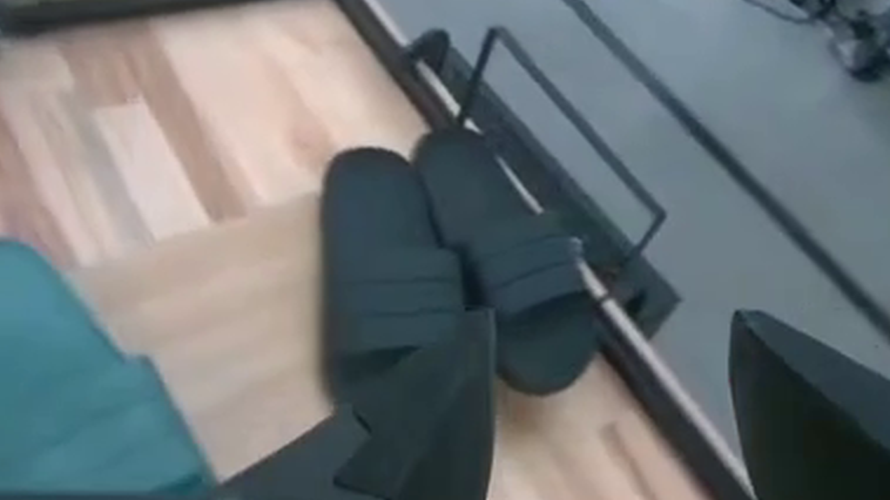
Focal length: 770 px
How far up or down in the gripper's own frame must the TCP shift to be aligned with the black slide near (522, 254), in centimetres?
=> The gripper should go 17.0 centimetres down.
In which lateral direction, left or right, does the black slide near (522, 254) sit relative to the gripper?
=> Left, I think.
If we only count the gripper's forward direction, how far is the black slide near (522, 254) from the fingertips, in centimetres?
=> 40.8 centimetres ahead.
